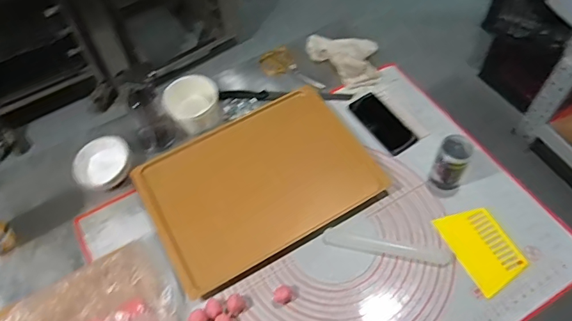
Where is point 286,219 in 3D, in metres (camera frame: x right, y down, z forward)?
(0.001, 0.115, 0.894)

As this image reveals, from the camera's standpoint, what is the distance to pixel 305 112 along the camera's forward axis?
0.98 m

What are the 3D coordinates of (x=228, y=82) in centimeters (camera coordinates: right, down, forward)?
(-31.0, -42.1, 245.3)

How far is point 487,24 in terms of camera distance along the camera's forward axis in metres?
1.89

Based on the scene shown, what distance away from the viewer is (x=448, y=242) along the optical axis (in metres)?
0.83

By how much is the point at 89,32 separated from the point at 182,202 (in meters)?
1.22

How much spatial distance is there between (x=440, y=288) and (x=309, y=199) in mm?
290

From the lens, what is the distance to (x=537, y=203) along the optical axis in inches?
34.17

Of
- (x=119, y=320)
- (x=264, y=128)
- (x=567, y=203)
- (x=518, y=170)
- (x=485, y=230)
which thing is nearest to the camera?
(x=119, y=320)

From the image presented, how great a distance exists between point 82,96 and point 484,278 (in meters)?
1.92

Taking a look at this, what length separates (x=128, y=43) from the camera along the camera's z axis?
1857 mm

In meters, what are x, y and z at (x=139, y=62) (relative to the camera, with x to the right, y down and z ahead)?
(-0.627, -0.419, 1.936)

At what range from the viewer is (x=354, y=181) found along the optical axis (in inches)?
35.24

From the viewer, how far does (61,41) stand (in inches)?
72.00

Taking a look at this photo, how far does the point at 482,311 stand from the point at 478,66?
5.126 ft

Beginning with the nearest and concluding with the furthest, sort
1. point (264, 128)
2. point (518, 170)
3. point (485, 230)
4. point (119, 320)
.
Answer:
1. point (119, 320)
2. point (485, 230)
3. point (264, 128)
4. point (518, 170)

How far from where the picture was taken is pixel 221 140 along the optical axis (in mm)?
982

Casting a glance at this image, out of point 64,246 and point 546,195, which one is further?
point 546,195

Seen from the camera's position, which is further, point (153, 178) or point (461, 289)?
point (153, 178)

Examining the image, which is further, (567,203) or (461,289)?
(567,203)

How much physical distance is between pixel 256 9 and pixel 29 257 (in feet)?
6.25

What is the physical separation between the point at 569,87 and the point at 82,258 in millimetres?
1535

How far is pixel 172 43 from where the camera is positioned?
226.9cm
